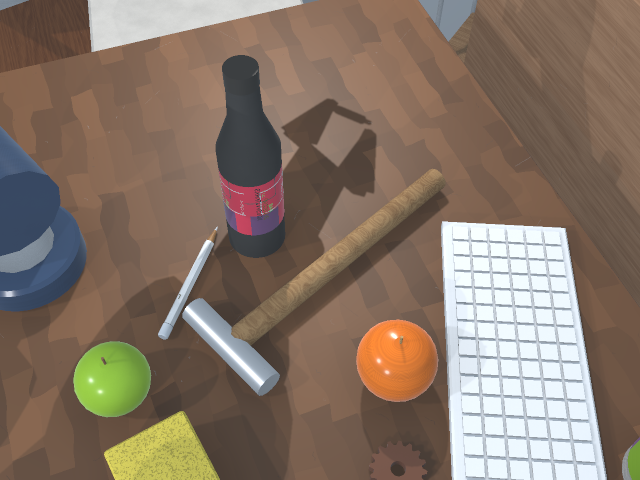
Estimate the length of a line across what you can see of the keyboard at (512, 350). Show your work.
Physical span ≈ 13.1 cm
Edge pixels: (446, 353), (584, 347)
Span in the image = √((584 − 446)² + (353 − 347)²) = 138 px
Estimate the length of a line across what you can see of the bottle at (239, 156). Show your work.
Physical span ≈ 5.6 cm
Edge pixels: (217, 158), (280, 154)
Span in the image = √((280 − 217)² + (158 − 154)²) = 63 px
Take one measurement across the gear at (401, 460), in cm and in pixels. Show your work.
Physical span ≈ 4.5 cm
Edge pixels: (372, 460), (424, 460)
Span in the image = 424 − 372 = 52 px
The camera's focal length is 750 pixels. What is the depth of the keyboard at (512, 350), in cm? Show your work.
Depth = focal length × physical span ÷ span in the image = 750 × 13.1 ÷ 138 = 71.2 cm
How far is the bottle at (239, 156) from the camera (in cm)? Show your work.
Depth = focal length × physical span ÷ span in the image = 750 × 5.6 ÷ 63 = 66.7 cm
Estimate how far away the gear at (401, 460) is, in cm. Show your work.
Depth = focal length × physical span ÷ span in the image = 750 × 4.5 ÷ 52 = 64.9 cm
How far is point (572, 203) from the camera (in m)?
1.062
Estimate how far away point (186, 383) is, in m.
0.693
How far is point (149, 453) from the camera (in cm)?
61.3
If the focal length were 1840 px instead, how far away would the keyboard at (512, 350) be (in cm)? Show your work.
Depth = focal length × physical span ÷ span in the image = 1840 × 13.1 ÷ 138 = 174.7 cm
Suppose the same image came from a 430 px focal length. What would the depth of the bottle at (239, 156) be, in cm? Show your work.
Depth = focal length × physical span ÷ span in the image = 430 × 5.6 ÷ 63 = 38.2 cm
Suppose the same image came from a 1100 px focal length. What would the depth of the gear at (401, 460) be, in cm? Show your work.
Depth = focal length × physical span ÷ span in the image = 1100 × 4.5 ÷ 52 = 95.2 cm
